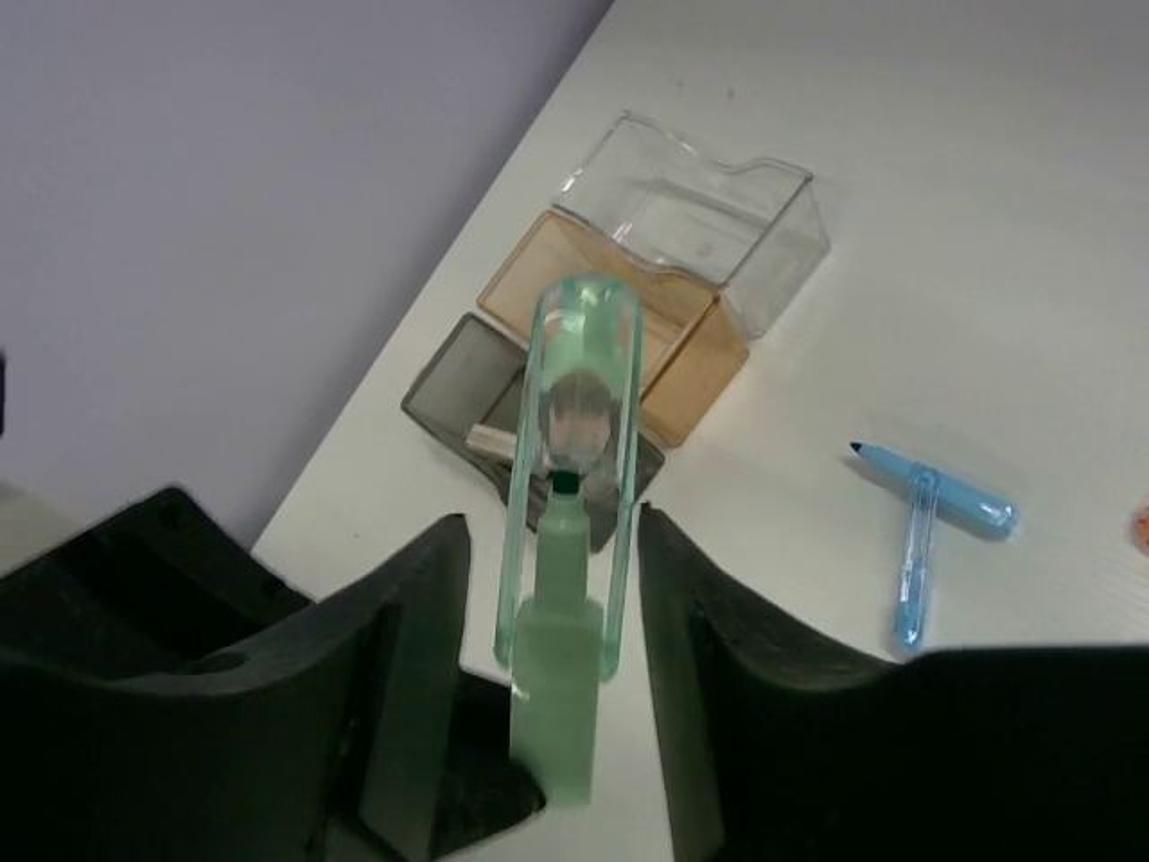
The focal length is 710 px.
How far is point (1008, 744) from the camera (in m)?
0.032
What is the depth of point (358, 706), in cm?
6.6
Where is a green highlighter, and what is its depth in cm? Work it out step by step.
Pixel: (561, 627)
Edge pixels: (544, 789), (593, 275)
Span in the image = √((593 - 544)² + (789 - 275)²) = 516 px
Physical span ≈ 11.1 cm
Distance = focal length × physical span / span in the image = 710 × 11.1 / 516 = 15.3 cm
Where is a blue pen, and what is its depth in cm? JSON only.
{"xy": [988, 510], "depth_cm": 30.9}
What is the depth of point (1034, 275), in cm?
35.4
